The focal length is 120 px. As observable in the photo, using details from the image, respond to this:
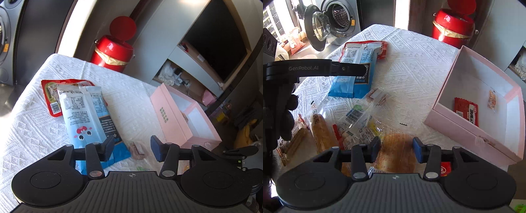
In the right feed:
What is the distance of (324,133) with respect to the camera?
0.17m

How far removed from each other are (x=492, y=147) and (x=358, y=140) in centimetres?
21.5

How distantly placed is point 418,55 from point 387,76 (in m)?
0.11

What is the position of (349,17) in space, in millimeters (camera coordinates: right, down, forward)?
(-402, -808, 783)

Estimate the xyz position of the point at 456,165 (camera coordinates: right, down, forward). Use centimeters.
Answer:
(3.7, 3.3, 6.2)

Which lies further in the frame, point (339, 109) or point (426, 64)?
point (426, 64)

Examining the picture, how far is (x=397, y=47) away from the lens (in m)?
0.31

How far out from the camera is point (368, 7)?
65.3cm

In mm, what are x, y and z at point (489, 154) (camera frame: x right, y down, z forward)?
(166, 78, 160)

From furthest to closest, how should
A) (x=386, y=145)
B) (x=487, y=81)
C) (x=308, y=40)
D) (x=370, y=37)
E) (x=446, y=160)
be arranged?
1. (x=308, y=40)
2. (x=370, y=37)
3. (x=487, y=81)
4. (x=386, y=145)
5. (x=446, y=160)

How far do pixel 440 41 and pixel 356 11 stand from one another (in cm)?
81.5

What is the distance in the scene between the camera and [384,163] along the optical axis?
0.12 m

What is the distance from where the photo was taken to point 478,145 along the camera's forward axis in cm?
15.3

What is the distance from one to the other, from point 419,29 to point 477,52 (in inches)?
26.29

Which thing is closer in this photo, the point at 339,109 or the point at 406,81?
the point at 339,109

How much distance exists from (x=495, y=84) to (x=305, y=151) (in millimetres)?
465

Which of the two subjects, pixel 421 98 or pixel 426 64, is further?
pixel 426 64

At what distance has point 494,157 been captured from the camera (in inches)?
6.13

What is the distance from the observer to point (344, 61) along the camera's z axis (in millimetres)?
247

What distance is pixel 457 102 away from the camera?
223 mm

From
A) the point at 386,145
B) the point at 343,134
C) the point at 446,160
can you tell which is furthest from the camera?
the point at 343,134

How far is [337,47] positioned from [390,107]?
1.35m

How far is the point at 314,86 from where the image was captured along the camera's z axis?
24.9 centimetres
